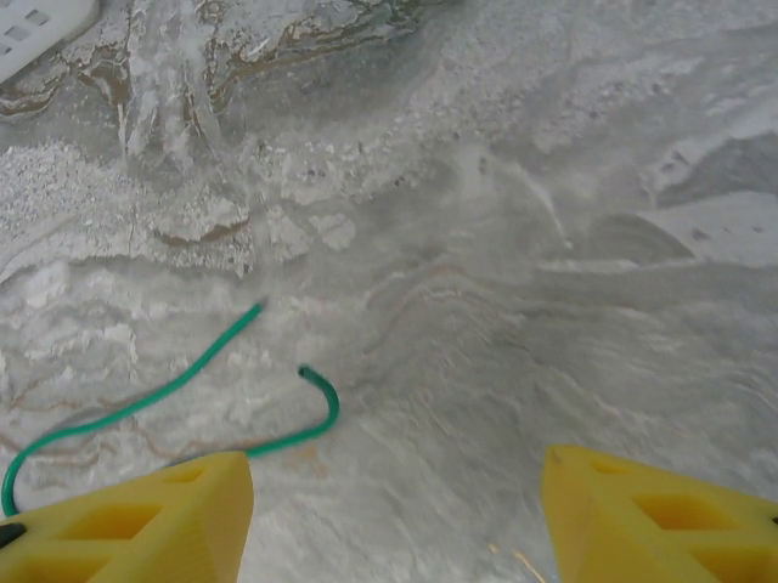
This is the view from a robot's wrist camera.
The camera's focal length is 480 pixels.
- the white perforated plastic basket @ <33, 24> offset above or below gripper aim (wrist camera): Up by 8.7 centimetres.
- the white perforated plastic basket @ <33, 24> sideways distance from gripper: Left by 13.4 centimetres.
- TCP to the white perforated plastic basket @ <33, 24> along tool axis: 13.4 centimetres.
